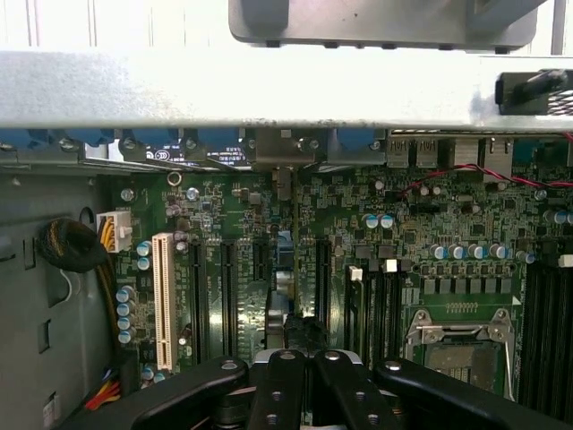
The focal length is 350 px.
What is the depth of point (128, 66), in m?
0.075
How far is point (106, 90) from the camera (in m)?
0.075
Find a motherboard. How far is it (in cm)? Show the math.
Position in the image: (413, 273)
Endpoints: (116, 271), (525, 285)
Span in pixels = √((525 − 116)² + (285 − 271)²) = 409 px
Physical span ≈ 27.4 cm
Depth = focal length × physical span / span in pixels = 350 × 27.4 / 409 = 23.4 cm
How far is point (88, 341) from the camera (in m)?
0.208
